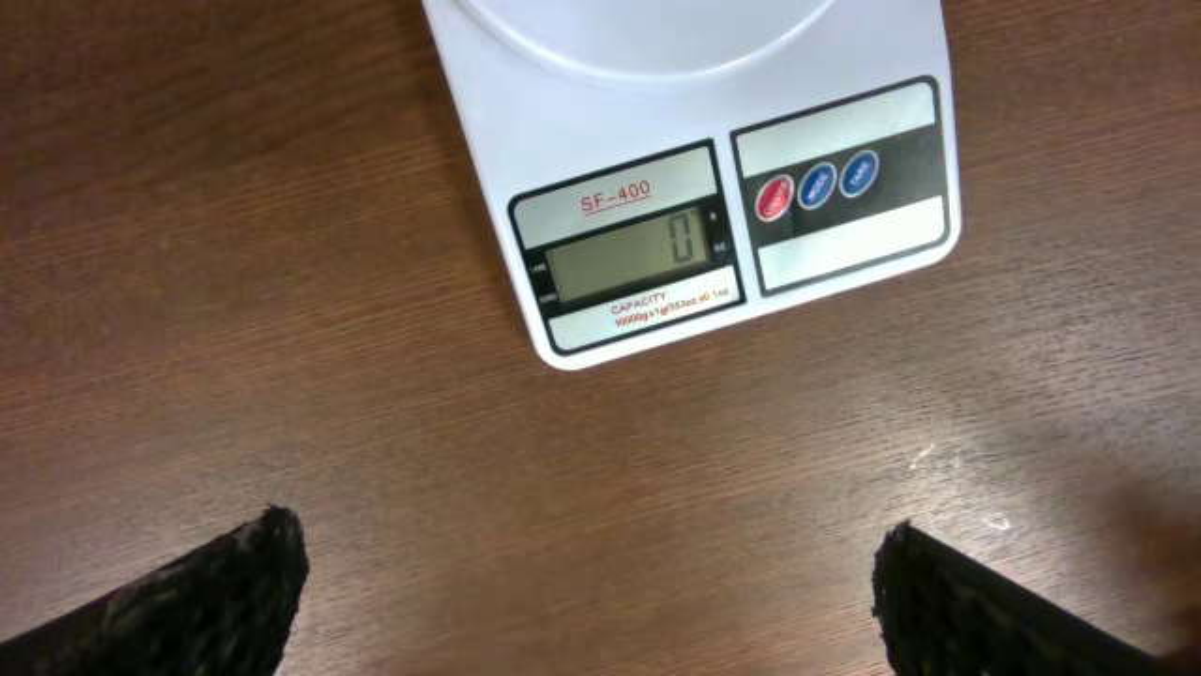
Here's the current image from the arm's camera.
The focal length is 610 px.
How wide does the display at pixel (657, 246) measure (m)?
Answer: 0.017m
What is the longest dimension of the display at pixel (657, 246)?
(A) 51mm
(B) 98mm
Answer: A
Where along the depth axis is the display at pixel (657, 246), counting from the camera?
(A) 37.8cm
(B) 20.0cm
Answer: B
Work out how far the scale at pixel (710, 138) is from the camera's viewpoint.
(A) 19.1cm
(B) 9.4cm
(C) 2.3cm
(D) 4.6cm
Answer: A
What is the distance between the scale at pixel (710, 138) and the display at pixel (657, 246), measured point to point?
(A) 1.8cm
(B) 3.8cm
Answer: B
